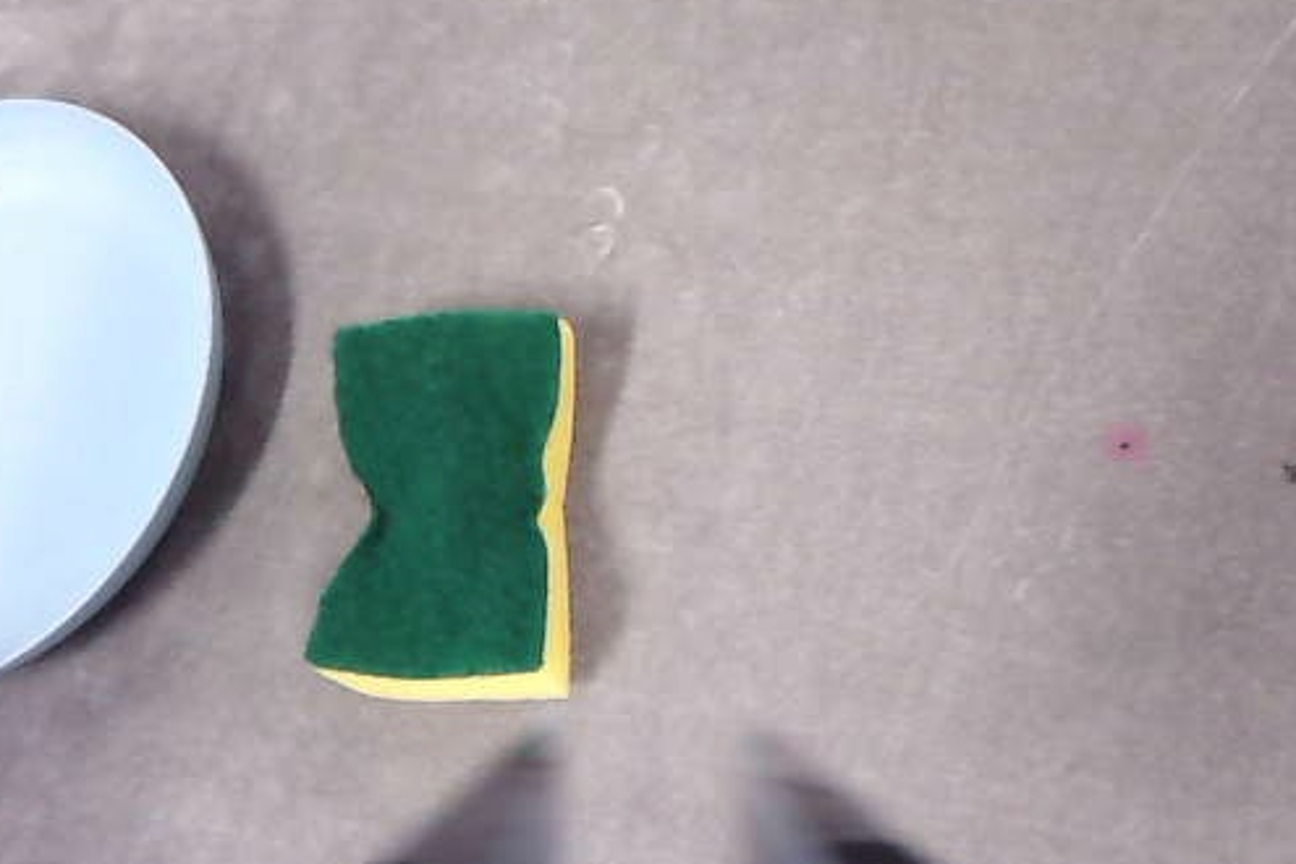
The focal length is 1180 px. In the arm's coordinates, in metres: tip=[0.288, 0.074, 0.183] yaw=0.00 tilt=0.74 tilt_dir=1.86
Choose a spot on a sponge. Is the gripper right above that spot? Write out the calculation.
Sponge: at (441, 606)
Where the gripper would land: (818, 848)
Error right in the picture ≈ -0.088 m
Error up in the picture ≈ 0.057 m
Picture right, in the arm's axes = (cos(yaw), sin(yaw)) = (cos(0.00), sin(0.00)) = (1.000, 0.000)
Picture up, in the arm's axes = (-sin(yaw), cos(yaw)) = (0.000, 1.000)
Move = error right × picture right + error up × picture up = -0.088 × (1.000, 0.000) + 0.057 × (0.000, 1.000) = (-0.088, 0.057) m
Target = tip + move = (0.288, 0.074) + (-0.088, 0.057) = (0.200, 0.131) m
Distance to move = √((-0.088)² + 0.057²) = 0.105 m
Lined up (within 0.02 m)? 0.105 ≥ 0.02, so no
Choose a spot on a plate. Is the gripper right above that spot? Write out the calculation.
Plate: at (11, 354)
Where the gripper would land: (818, 848)
Error right in the picture ≈ -0.259 m
Error up in the picture ≈ 0.159 m
Picture right, in the arm's axes = (cos(yaw), sin(yaw)) = (cos(0.00), sin(0.00)) = (1.000, 0.000)
Picture up, in the arm's axes = (-sin(yaw), cos(yaw)) = (0.000, 1.000)
Move = error right × picture right + error up × picture up = -0.259 × (1.000, 0.000) + 0.159 × (0.000, 1.000) = (-0.259, 0.159) m
Target = tip + move = (0.288, 0.074) + (-0.259, 0.159) = (0.029, 0.233) m
Distance to move = √((-0.259)² + 0.159²) = 0.304 m
Lined up (within 0.02 m)? 0.304 ≥ 0.02, so no
